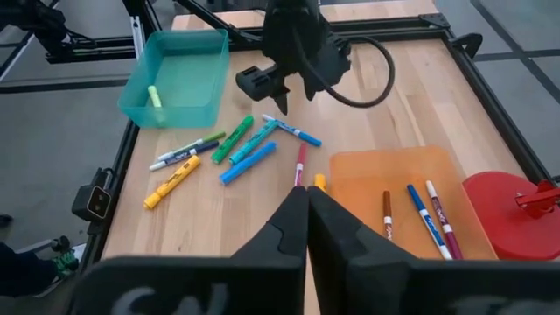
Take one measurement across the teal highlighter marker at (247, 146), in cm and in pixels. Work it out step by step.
Physical size: about 12.6 cm
Endpoints: (230, 163), (276, 120)
Size in the image = sqrt((276 - 230)^2 + (163 - 120)^2) = 63 px
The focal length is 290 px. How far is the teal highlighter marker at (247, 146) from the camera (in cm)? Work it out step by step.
Distance from the camera = focal length * physical size / size in the image = 290 * 12.6 / 63 = 58.0 cm
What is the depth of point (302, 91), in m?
0.63
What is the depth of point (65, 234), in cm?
135.2
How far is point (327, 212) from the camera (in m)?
0.08
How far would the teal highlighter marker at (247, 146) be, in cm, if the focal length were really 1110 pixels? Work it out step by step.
Distance from the camera = focal length * physical size / size in the image = 1110 * 12.6 / 63 = 222.0 cm
